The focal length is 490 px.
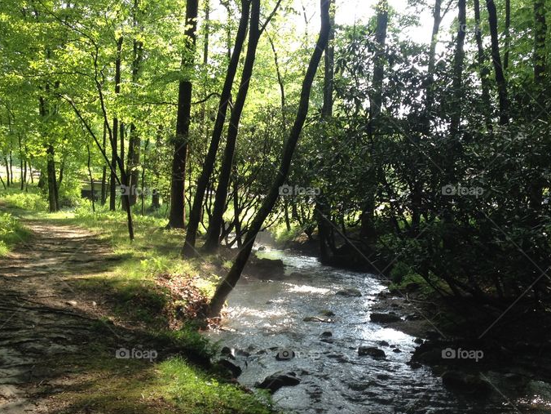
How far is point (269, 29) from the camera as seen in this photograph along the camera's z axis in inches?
678

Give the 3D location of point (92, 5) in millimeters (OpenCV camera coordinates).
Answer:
(-6018, -6598, 16717)

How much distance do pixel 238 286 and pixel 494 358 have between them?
8.62 m

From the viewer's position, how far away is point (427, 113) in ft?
34.2

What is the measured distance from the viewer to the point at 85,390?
5871mm

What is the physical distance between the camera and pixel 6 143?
95.0 ft

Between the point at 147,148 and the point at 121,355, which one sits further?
the point at 147,148

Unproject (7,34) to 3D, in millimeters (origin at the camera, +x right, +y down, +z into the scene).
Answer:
(-8880, -5676, 16827)

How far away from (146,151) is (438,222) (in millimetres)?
15423

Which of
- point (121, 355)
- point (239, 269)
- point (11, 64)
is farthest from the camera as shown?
point (11, 64)

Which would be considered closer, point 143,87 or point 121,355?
point 121,355

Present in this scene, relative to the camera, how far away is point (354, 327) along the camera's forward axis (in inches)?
480

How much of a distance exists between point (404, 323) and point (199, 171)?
9.32 metres

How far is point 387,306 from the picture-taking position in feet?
47.2

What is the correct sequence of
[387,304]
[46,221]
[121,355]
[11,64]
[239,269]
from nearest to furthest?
1. [121,355]
2. [239,269]
3. [387,304]
4. [11,64]
5. [46,221]

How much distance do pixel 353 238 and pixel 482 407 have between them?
1434 cm

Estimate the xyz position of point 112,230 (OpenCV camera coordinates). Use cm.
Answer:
(-598, 88, 1799)

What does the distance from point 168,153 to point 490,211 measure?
13.6 meters

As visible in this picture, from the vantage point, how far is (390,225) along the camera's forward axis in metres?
10.6

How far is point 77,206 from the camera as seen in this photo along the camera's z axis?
35.9 metres

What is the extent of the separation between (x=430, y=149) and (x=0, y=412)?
27.5 ft

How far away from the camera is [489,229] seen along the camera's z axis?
28.8 feet

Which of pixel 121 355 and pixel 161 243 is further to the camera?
pixel 161 243
